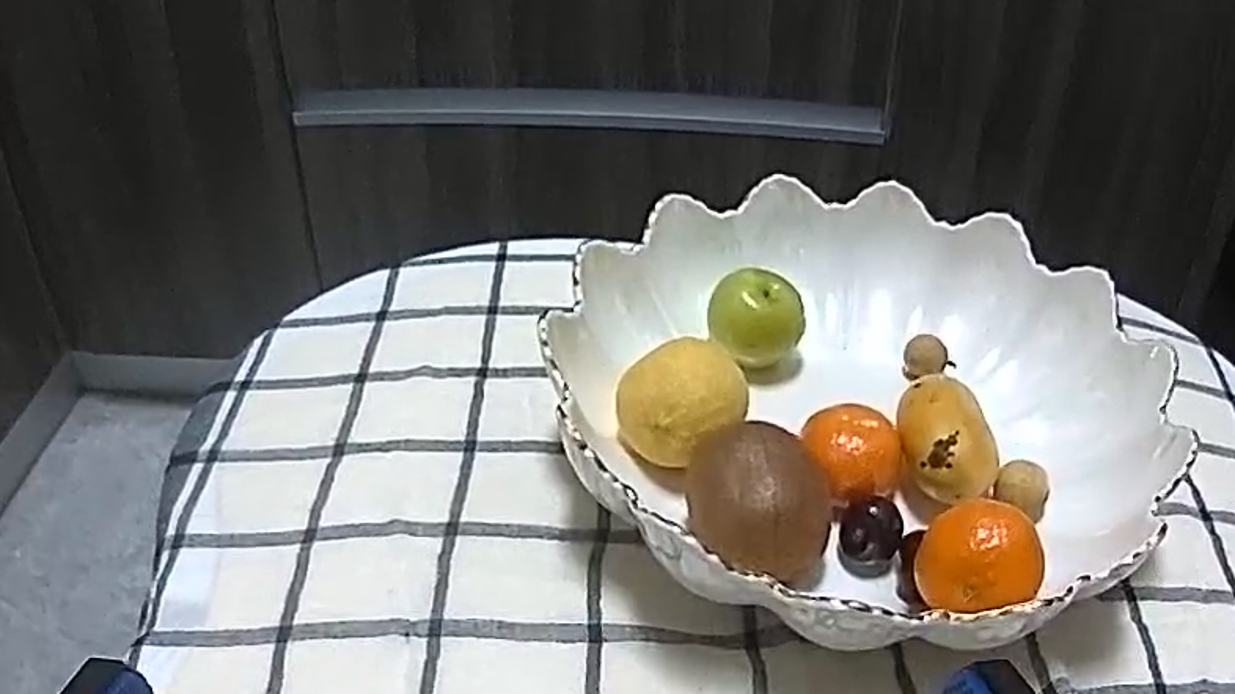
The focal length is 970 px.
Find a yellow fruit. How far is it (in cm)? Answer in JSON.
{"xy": [681, 401], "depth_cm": 38.7}
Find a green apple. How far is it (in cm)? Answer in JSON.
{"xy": [756, 314], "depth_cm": 44.9}
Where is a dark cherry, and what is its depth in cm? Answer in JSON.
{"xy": [869, 534], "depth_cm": 36.6}
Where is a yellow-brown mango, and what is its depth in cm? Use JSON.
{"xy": [945, 440], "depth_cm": 37.1}
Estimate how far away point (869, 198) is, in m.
0.492
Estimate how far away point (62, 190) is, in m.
1.023
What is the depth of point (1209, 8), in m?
0.724
